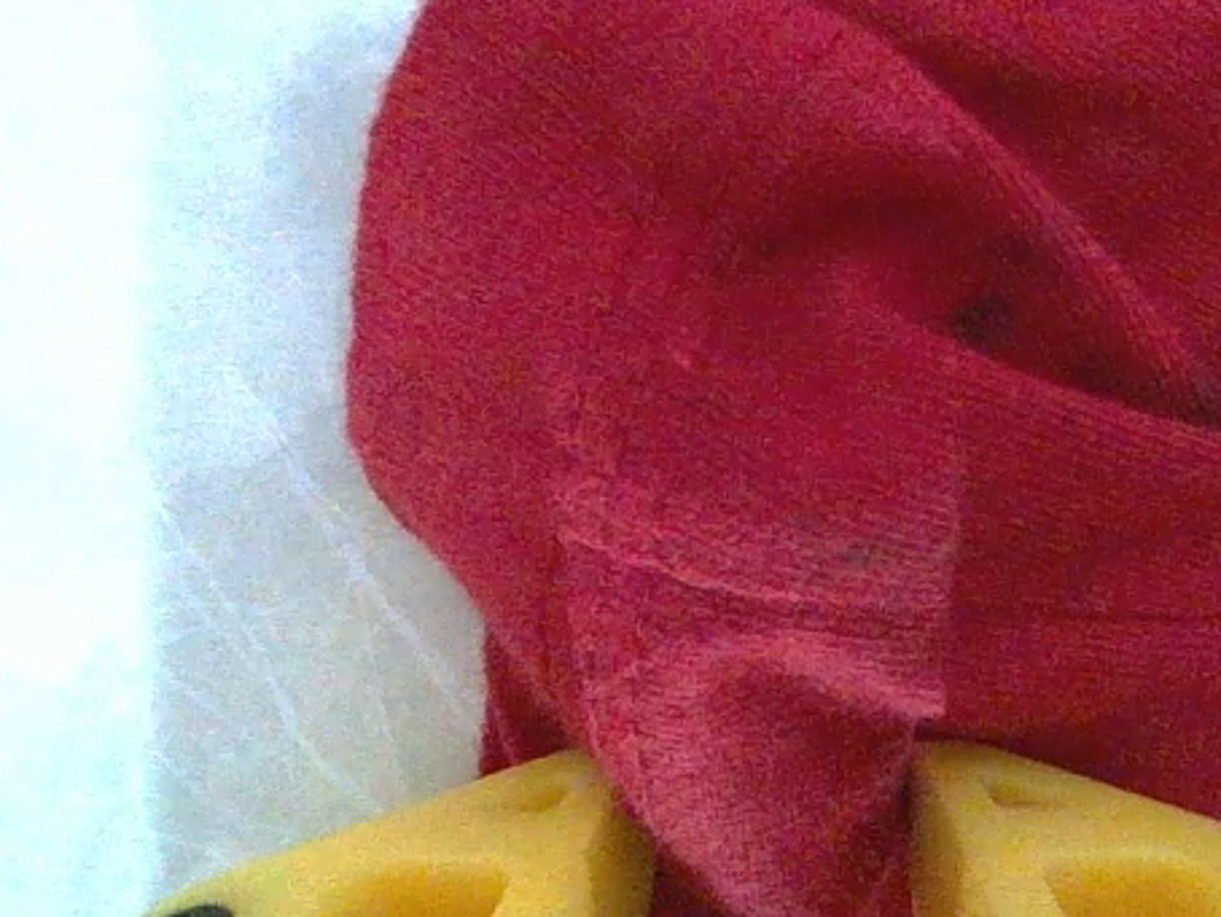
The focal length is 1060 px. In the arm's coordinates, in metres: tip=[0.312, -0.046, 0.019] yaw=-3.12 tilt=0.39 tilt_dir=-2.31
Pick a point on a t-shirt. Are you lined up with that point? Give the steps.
T-shirt: at (810, 557)
Going straight down, the gripper lands at: (776, 796)
Gap right in the picture ~ -0.003 m
Gap up in the picture ~ 0.028 m
Picture right, in the arm's axes = (cos(yaw), sin(yaw)) = (cos(-3.12), sin(-3.12)) = (-1.000, -0.022)
Picture up, in the arm's axes = (-sin(yaw), cos(yaw)) = (0.022, -1.000)
Move = gap right * picture right + gap up * picture up = -0.003 * (-1.000, -0.022) + 0.028 * (0.022, -1.000) = (0.004, -0.028) m
Goal = tip + move = (0.312, -0.046) + (0.004, -0.028) = (0.316, -0.074) m
Distance to move = sqrt(0.004**2 + (-0.028)**2) = 0.028 m
Lined up (within 0.02 m)? 0.028 >= 0.02, so no
